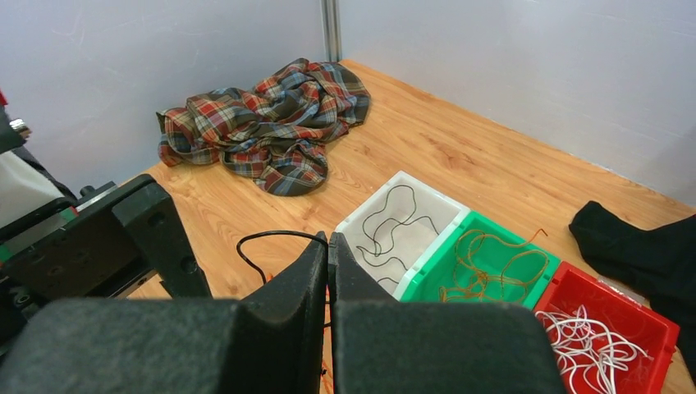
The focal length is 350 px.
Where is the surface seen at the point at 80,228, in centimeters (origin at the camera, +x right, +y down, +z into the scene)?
(-10.7, 1.4, 14.1)

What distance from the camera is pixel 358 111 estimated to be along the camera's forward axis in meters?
0.741

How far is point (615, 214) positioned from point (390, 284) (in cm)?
38.4

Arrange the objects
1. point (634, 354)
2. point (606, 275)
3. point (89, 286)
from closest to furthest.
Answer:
point (89, 286) < point (634, 354) < point (606, 275)

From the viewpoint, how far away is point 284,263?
1.732 ft

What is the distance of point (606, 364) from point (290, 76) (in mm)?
649

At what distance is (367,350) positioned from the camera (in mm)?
31

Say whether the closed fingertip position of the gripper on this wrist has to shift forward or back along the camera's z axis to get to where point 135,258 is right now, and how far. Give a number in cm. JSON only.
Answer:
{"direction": "forward", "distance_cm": 2.5}

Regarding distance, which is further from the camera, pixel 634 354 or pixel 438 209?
pixel 438 209

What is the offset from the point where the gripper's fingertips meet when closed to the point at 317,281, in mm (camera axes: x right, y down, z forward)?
(-1, 3, -56)

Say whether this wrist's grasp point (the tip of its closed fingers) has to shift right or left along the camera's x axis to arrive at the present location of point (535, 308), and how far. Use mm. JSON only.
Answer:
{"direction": "right", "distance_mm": 215}

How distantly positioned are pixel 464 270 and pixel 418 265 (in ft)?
0.346

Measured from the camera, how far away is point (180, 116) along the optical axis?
627mm

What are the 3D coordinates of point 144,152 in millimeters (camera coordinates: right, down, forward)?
(-404, -86, 705)

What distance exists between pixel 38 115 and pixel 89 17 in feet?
0.572

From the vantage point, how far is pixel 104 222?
0.486 ft

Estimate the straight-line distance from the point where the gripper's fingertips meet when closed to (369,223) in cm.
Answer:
36.2

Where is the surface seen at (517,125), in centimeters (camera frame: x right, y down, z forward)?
(34.3, -13.7, 69.6)

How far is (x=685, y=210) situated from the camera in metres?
0.552

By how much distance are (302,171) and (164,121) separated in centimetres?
26.7

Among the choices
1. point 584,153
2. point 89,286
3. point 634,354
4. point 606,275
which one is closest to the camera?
point 89,286

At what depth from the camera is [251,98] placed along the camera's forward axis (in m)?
0.685

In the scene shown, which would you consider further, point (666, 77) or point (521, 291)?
point (666, 77)

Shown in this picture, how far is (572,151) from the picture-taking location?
2.119 ft

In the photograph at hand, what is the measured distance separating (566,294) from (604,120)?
33.3 cm

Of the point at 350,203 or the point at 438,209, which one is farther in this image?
the point at 350,203

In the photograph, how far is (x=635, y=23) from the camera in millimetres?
483
